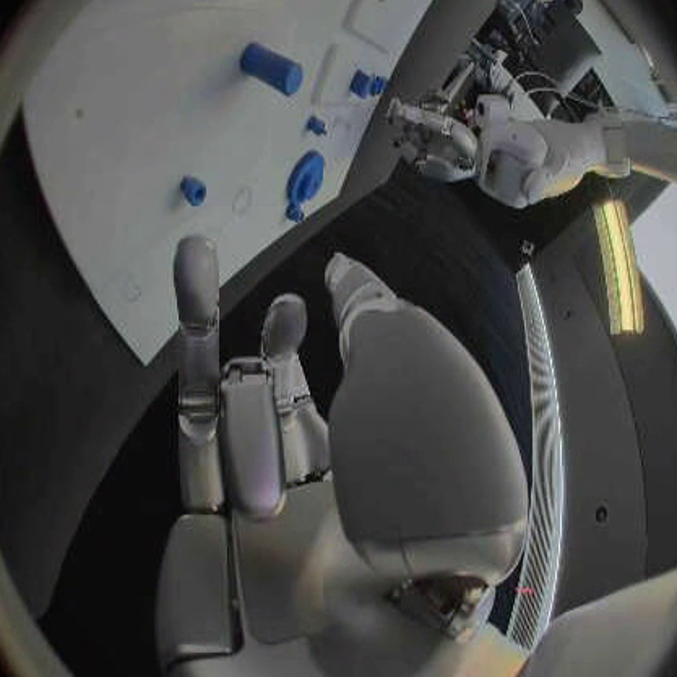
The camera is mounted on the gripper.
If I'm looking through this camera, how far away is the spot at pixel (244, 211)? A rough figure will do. 20 cm
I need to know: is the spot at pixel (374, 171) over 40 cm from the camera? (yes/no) yes
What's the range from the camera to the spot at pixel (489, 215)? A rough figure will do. 222 cm
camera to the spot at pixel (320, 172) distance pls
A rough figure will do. 25 cm
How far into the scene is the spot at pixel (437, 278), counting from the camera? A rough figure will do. 132 cm
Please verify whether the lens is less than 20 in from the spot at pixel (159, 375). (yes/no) yes
